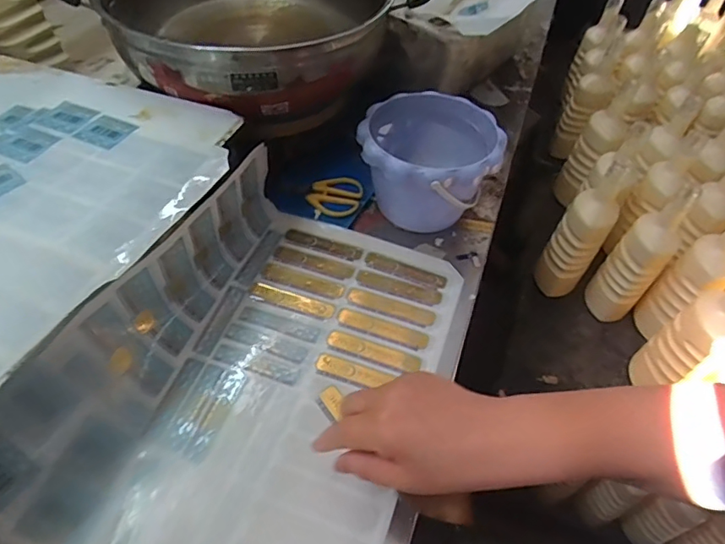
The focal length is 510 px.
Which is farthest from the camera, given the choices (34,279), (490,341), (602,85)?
(602,85)

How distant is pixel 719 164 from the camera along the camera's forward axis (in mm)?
939

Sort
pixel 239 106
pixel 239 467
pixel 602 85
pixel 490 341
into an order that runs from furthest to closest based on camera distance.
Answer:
pixel 602 85, pixel 490 341, pixel 239 106, pixel 239 467

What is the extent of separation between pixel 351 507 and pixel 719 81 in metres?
1.27

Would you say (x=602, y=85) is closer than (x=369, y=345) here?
No

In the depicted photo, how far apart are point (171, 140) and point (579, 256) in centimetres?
61.8

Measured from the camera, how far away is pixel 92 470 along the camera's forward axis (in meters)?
0.41

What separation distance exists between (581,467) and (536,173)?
1.01m

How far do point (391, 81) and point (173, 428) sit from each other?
57.9 centimetres

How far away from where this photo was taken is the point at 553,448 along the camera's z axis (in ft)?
1.14

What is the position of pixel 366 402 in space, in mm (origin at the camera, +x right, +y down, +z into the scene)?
(3, 93, 364)

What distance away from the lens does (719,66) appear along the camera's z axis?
1136 millimetres

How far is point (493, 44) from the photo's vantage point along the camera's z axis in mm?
765

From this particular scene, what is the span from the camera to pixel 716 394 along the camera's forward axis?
0.37m

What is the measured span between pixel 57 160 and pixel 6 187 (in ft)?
0.16

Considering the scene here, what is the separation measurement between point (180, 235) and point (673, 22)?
1377 mm

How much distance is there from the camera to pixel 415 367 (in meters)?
0.49

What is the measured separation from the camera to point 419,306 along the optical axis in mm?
542

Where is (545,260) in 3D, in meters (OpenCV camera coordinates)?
(0.309, -0.019, 0.867)

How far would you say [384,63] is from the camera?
0.76 meters

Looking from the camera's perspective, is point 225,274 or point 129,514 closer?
point 129,514

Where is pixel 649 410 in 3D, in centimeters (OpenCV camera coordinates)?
(20.2, 9.8, 36.1)

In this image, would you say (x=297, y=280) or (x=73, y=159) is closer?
(x=73, y=159)
